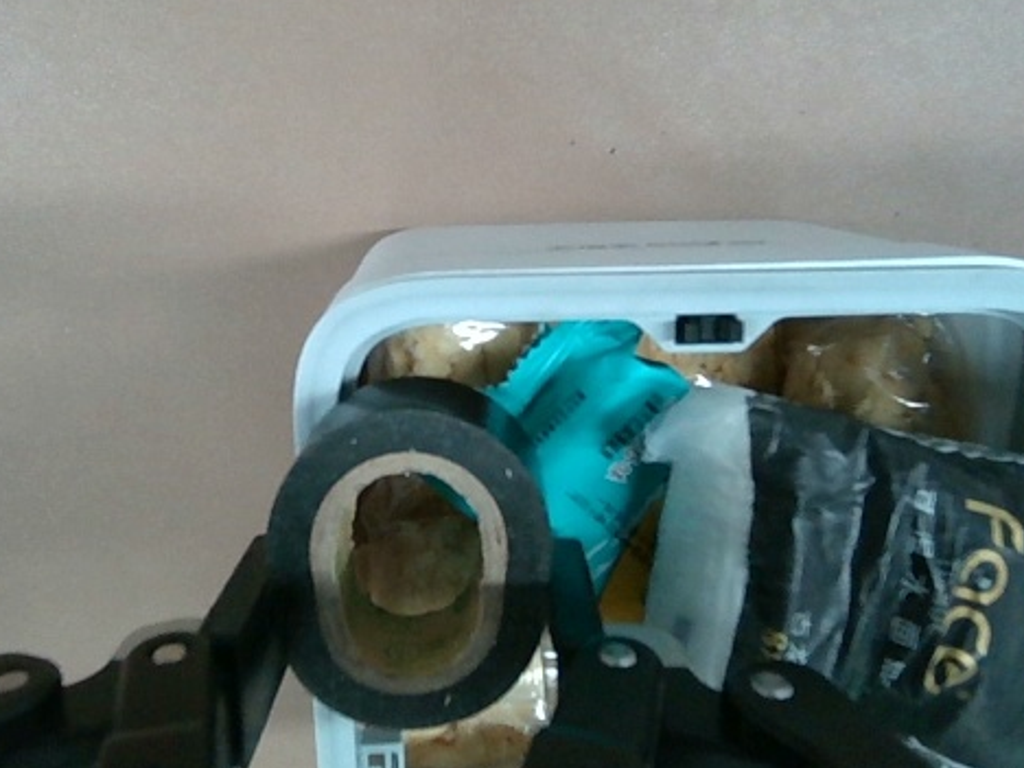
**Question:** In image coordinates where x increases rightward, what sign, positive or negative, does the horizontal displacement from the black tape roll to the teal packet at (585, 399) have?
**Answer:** positive

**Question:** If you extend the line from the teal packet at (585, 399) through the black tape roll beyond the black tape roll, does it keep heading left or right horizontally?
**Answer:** left

